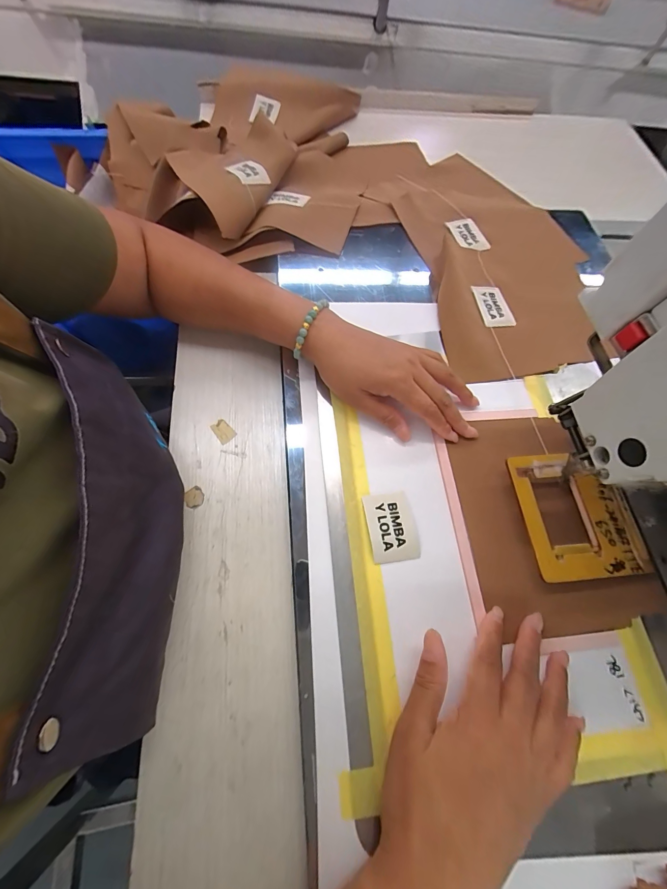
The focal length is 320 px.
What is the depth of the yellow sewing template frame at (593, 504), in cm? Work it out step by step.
Opposite edges: (560, 453), (599, 579)
Real size ~ 11.4 cm
Apparent size = sqrt((599 - 560)**2 + (579 - 453)**2) = 132 px
Depth = focal length * real size / apparent size = 320 * 11.4 / 132 = 27.6 cm
